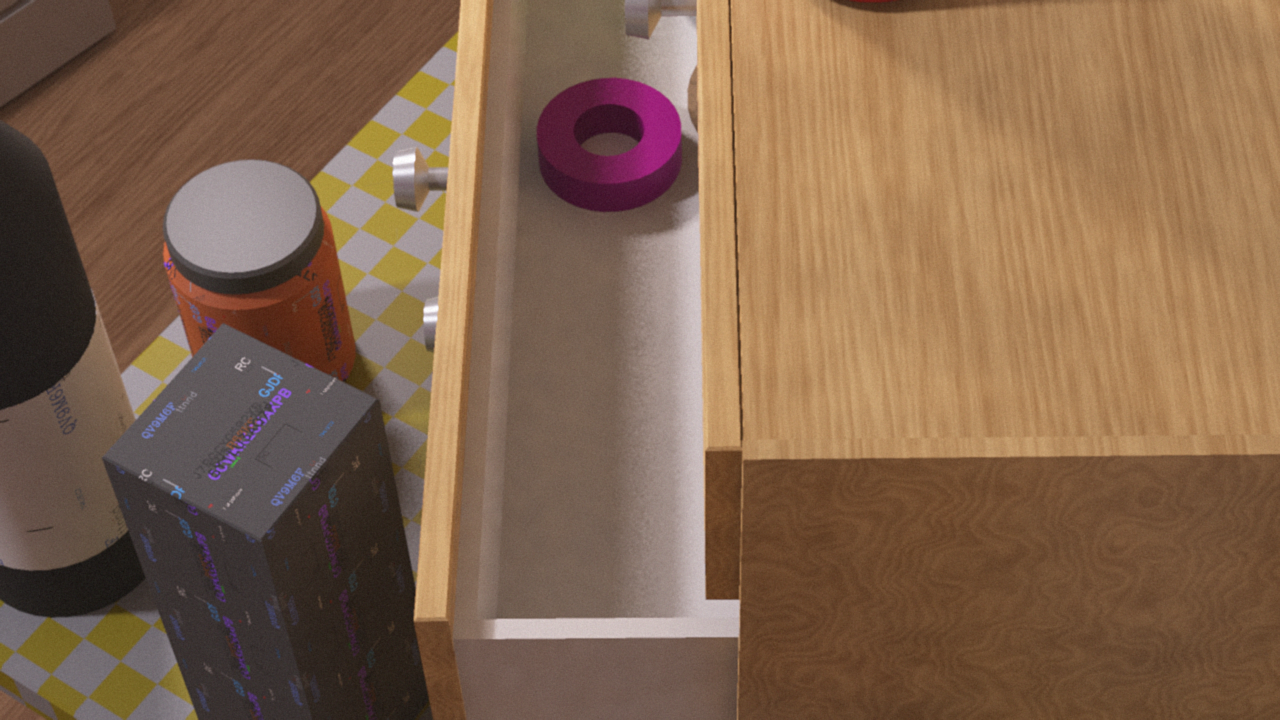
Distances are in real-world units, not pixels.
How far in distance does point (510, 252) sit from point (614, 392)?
78 millimetres

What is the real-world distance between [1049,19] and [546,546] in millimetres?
287

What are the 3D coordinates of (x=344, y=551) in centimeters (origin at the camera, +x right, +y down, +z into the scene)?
(-11.1, 7.2, 84.7)

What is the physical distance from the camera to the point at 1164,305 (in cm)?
71.9

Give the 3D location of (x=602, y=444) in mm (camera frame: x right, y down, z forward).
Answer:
(-15, 35, 934)

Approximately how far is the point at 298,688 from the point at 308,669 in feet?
0.037

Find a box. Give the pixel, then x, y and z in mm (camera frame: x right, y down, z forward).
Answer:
[273,539], at (-128, 63, 791)

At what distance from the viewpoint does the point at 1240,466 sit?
688 millimetres

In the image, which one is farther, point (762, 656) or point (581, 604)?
point (581, 604)

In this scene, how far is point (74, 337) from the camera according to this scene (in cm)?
90.2

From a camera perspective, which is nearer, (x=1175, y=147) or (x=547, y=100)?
(x=1175, y=147)

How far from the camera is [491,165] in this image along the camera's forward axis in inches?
36.78

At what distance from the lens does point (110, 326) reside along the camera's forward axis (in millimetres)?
2019

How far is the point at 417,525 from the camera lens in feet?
3.426

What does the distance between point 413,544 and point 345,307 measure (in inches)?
4.69

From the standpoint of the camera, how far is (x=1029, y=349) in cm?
71.0

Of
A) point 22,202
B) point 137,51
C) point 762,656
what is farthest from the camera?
point 137,51

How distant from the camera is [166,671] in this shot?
1.000m
